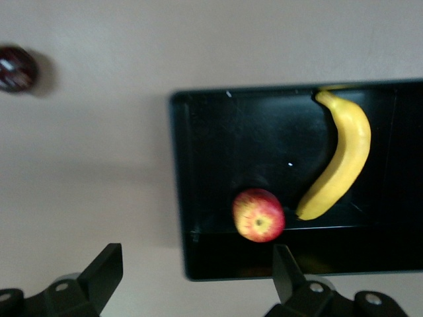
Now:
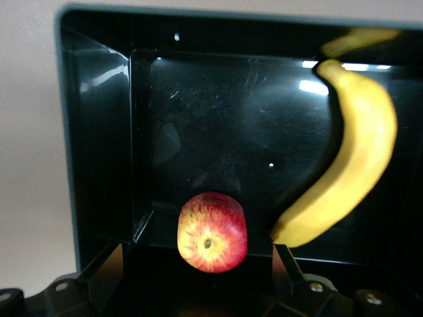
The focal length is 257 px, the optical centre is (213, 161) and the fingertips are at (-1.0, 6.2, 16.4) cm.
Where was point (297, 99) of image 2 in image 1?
[303, 118]
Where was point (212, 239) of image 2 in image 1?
[261, 219]
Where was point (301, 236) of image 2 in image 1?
[317, 210]
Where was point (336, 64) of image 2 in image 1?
[327, 94]
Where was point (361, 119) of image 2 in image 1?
[348, 128]
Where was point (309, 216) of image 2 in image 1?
[322, 196]
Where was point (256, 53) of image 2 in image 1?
[274, 92]
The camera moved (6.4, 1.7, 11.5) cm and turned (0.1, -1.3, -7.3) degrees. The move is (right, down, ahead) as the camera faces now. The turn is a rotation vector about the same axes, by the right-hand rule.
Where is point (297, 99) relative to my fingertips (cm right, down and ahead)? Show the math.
Same point in image 1: (303, 118)
Lens distortion: small
With the camera's turn undone = (303, 118) rotated by (-0.1, 1.3, 7.3) degrees = (314, 130)
Shift in y = 130 - 99 = 31 px
Pixels from centre = 130 - 161 = -31 px
Depth = (focal length * move down - pixels from centre * move ahead) / shift = (257 * 1.7 - (-31) * 11.5) / 31 = (436.9 - (-356.5)) / 31 = 793.4 / 31 = 25.6 cm
Right of the camera = (x - centre x) * depth / focal length = (297 - 213) * 25.6 / 257 = 8.4 cm
Down from the camera = (y - centre y) * depth / focal length = (99 - 161) * 25.6 / 257 = -6.2 cm
Offset = (right, down, depth) - fingertips = (8.4, -6.2, 25.6) - (-1.0, 6.2, 16.4) = (9.4, -12.4, 9.2) cm
Between the fingers? no
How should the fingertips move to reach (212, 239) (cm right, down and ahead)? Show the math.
Same point in image 1: (261, 219)
Lens distortion: small
With the camera's turn undone = (261, 219) rotated by (-0.1, 1.3, 7.3) degrees = (259, 226)
Shift in x = 259 - 212 = 47 px
Pixels from centre = 259 - 213 = 46 px
Depth = (focal length * move right - pixels from centre * move ahead) / shift = (257 * 6.4 - 46 * 11.5) / 47 = (1644.8 - 529) / 47 = 1115.8 / 47 = 23.7 cm
Right of the camera = (x - centre x) * depth / focal length = (212 - 213) * 23.7 / 257 = -0.1 cm
Down from the camera = (y - centre y) * depth / focal length = (239 - 161) * 23.7 / 257 = 7.2 cm
Offset = (right, down, depth) - fingertips = (-0.1, 7.2, 23.7) - (-1.0, 6.2, 16.4) = (0.9, 1.0, 7.3) cm
Between the fingers? no
